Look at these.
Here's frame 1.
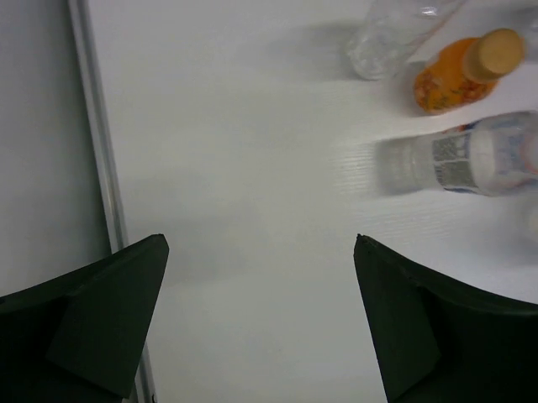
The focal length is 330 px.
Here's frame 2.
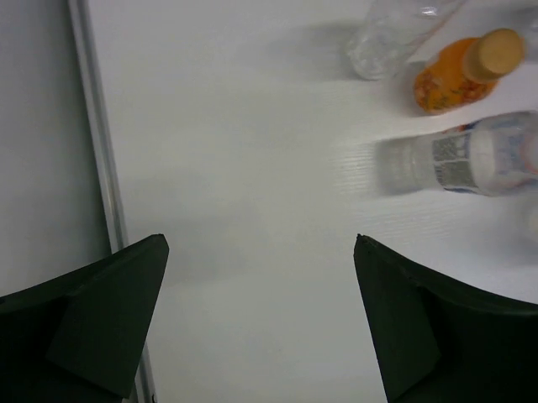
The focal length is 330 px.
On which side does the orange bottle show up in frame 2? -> Right
